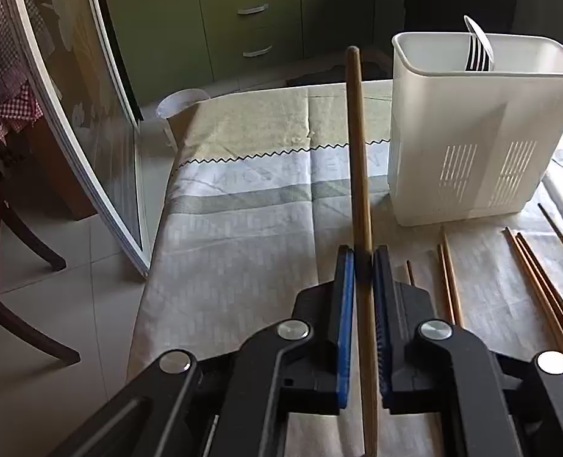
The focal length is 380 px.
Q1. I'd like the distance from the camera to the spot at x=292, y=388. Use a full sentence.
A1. Measured from the camera, the spot at x=292, y=388 is 0.073 m away.

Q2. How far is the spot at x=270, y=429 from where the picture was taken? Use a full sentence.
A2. From the viewpoint of this photo, the spot at x=270, y=429 is 0.061 m away.

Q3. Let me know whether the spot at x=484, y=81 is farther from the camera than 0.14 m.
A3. yes

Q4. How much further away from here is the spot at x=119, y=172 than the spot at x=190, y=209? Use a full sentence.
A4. Behind the spot at x=190, y=209, at a greater camera distance, sits the spot at x=119, y=172, by 0.808 m.

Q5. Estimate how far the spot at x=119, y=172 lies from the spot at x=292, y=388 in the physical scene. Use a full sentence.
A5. Taking depth into account, the spot at x=292, y=388 and the spot at x=119, y=172 are 1.245 m apart.

